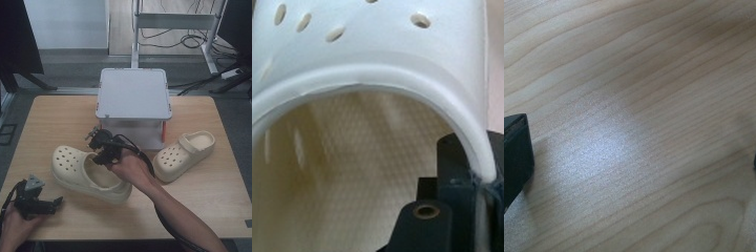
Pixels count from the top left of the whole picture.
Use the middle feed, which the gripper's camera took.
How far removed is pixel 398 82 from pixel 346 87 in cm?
1.2

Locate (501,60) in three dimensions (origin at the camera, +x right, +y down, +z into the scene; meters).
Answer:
(0.095, -0.051, 0.240)

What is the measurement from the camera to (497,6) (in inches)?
9.95

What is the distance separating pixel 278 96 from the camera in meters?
0.079

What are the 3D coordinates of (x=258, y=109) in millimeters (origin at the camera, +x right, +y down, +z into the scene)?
(-26, -4, 81)

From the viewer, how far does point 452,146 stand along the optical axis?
0.092 metres

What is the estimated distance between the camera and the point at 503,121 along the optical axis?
228 mm

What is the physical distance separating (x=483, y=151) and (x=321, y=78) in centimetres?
4.2

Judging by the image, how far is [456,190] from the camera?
7.5cm

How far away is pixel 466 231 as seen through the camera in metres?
0.075

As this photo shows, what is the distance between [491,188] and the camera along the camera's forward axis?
0.077 meters

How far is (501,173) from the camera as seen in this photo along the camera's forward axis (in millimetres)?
78

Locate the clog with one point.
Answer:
(360, 44)
